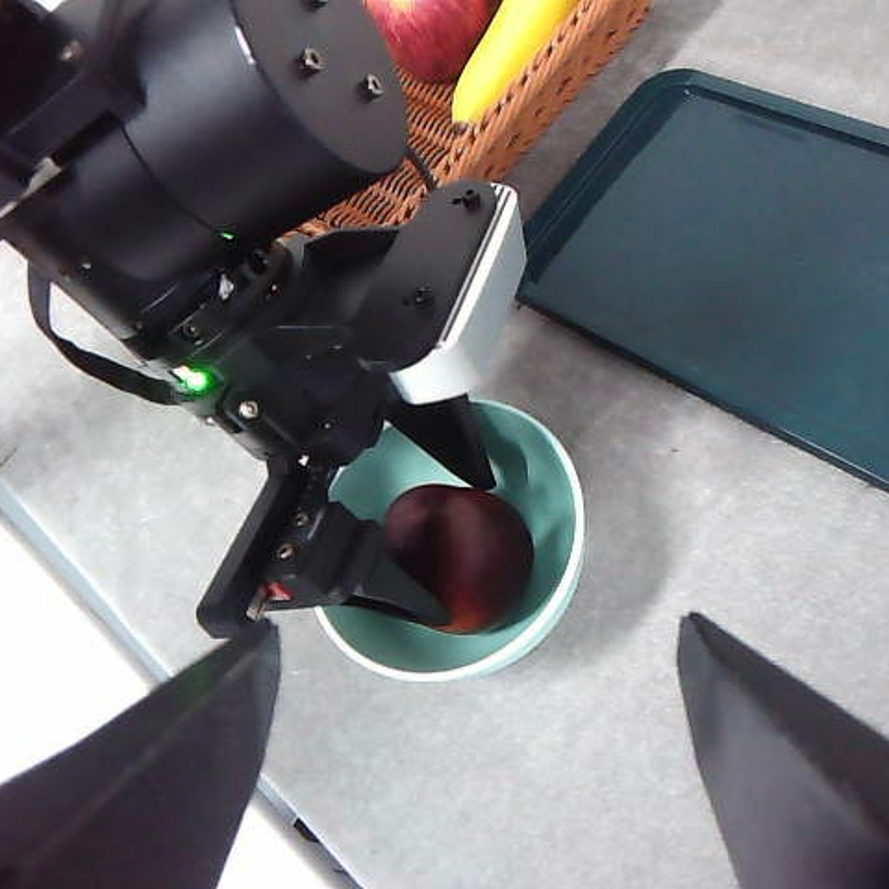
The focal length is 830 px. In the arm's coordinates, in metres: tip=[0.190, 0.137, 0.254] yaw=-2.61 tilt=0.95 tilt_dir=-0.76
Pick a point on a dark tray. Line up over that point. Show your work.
Dark tray: pixel (795, 278)
Spot straight below the gripper: (694, 821)
Error right in the image ≈ 0.077 m
Error up in the image ≈ 0.228 m
Image right, in the arm's axes = (cos(yaw), sin(yaw)) = (cos(-2.61), sin(-2.61)) = (-0.862, -0.507)
Image up, in the arm's axes = (-sin(yaw), cos(yaw)) = (0.507, -0.862)
Move = error right × image right + error up × image up = 0.077 × (-0.862, -0.507) + 0.228 × (0.507, -0.862) = (0.049, -0.236) m
New position = tip + move = (0.190, 0.137) + (0.049, -0.236) = (0.239, -0.099) m
Distance to move = √(0.049² + (-0.236)²) = 0.241 m
Already lined up (within 0.02 m)? 0.241 ≥ 0.02, so no
